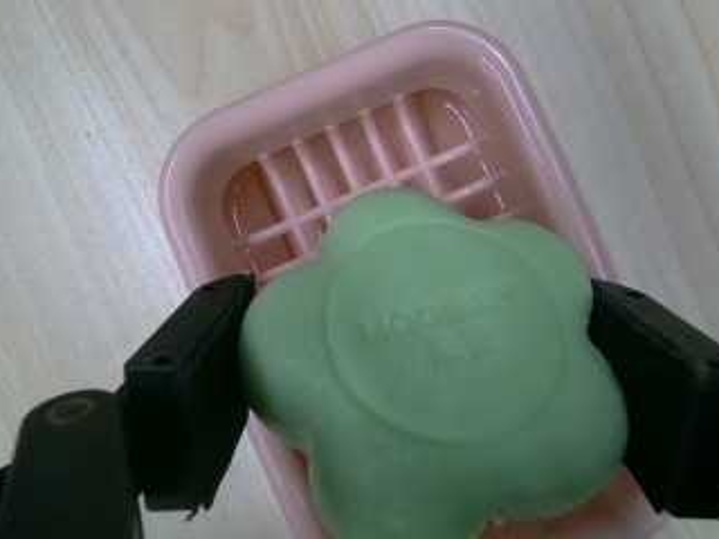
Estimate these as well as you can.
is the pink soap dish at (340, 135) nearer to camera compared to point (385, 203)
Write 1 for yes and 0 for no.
0
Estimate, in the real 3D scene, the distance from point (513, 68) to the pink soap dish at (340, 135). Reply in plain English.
Looks like 4.2 centimeters.
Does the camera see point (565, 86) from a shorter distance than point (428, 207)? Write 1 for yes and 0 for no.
0
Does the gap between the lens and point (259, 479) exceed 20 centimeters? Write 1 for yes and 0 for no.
0
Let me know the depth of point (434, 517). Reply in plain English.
6.4 centimeters.
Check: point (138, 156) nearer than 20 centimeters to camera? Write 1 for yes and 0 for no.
1
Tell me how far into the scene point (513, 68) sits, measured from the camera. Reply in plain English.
It's roughly 10.2 centimeters from the lens.
